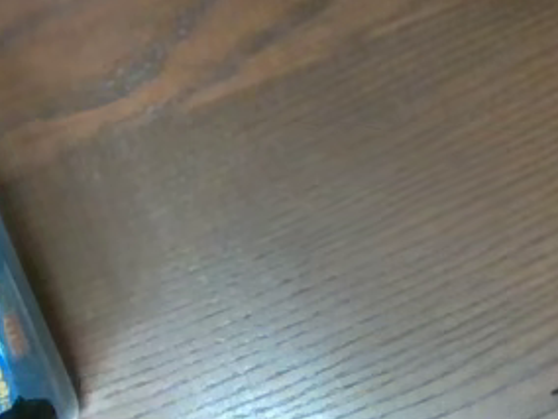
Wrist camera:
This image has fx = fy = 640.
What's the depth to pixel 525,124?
23.3 centimeters
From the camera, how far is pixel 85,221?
25.7 centimeters
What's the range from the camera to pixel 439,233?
24.1 centimeters
